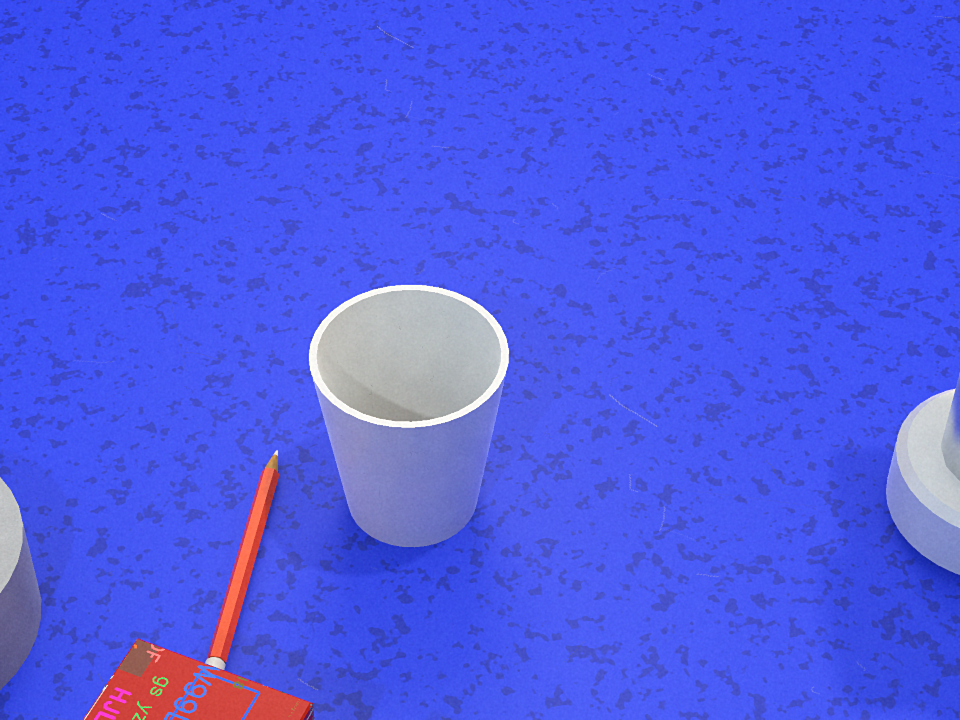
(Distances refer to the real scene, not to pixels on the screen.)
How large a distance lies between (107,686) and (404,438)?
5.95 inches

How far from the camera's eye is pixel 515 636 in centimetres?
79.6

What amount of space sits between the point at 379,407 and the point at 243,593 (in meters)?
0.100

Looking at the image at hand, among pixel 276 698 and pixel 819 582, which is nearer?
pixel 276 698

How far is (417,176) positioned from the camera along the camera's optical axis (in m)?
0.994

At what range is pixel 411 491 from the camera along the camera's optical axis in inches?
31.23

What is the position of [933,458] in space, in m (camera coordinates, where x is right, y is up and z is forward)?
(0.187, -0.041, 0.818)

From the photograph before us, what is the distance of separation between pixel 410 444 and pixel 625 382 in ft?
0.526

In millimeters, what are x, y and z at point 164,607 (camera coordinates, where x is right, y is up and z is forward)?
(-128, -101, 805)

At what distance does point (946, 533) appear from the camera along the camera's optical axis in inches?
31.65

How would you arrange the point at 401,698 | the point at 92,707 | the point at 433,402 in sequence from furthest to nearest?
the point at 433,402 → the point at 401,698 → the point at 92,707

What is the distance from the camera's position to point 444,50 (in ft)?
3.500

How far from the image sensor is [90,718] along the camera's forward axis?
0.676 metres

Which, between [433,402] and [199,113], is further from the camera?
[199,113]

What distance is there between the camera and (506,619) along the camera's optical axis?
802mm

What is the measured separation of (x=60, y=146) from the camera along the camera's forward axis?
100.8cm

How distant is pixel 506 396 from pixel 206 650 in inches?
7.29

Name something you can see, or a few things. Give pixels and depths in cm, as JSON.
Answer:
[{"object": "pencil", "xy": [243, 565], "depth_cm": 81.1}]
